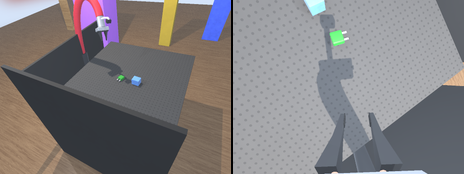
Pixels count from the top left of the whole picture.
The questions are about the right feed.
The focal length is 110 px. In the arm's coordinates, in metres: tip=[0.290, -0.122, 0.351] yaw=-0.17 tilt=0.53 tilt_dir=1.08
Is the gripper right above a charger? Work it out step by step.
Charger: at (338, 37)
Spot straight below the gripper: (343, 92)
Error right in the picture ≈ -0.012 m
Error up in the picture ≈ 0.187 m
Picture right, in the arm's axes = (cos(yaw), sin(yaw)) = (cos(-0.17), sin(-0.17)) = (0.986, -0.169)
Picture up, in the arm's axes = (-sin(yaw), cos(yaw)) = (0.169, 0.986)
Move = error right × picture right + error up × picture up = -0.012 × (0.986, -0.169) + 0.187 × (0.169, 0.986) = (0.020, 0.186) m
Target = tip + move = (0.290, -0.122) + (0.020, 0.186) = (0.310, 0.064) m
Length of the move = √(0.020² + 0.186²) = 0.187 m
Lined up (within 0.02 m)? 0.187 ≥ 0.02, so no
